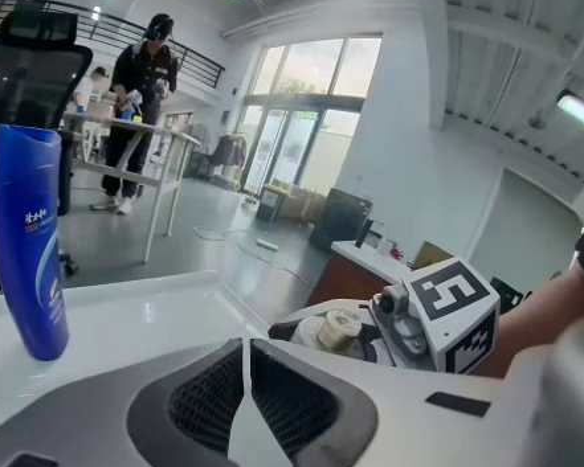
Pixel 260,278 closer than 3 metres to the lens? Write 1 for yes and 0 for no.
1
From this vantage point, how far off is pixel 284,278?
1.55 metres.
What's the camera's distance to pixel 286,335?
0.20 metres, roughly.
